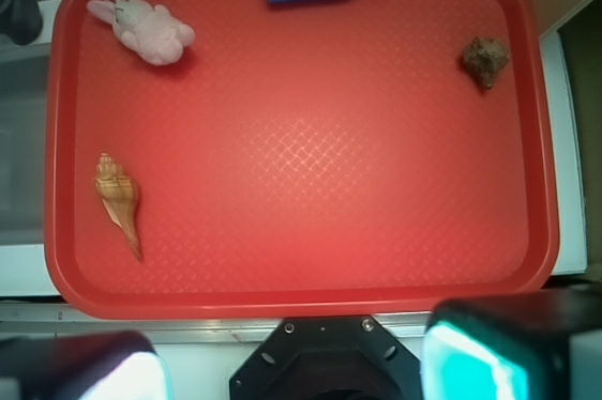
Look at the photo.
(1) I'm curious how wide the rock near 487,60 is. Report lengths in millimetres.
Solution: 36 millimetres
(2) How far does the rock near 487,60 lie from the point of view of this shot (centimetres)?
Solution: That's 28.0 centimetres.
